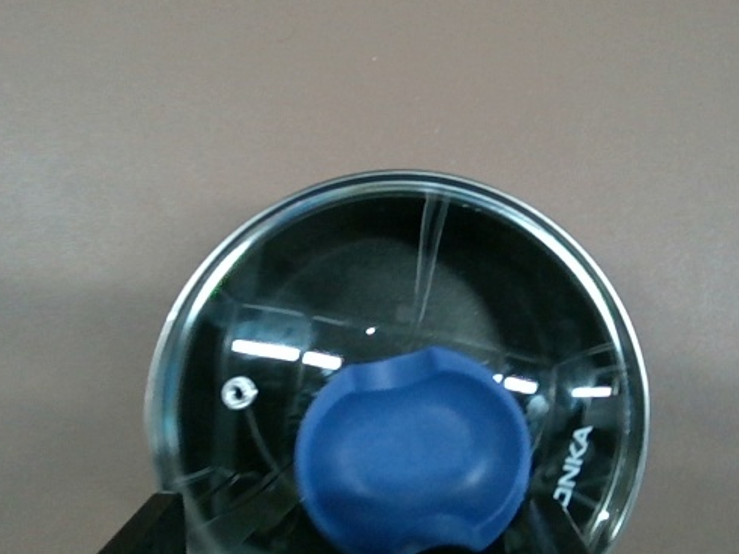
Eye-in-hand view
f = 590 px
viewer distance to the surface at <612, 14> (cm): 29.2
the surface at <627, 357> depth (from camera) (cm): 18.8
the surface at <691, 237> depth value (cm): 28.6
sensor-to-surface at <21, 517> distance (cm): 28.1
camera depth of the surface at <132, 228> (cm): 28.9
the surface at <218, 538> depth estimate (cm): 19.6
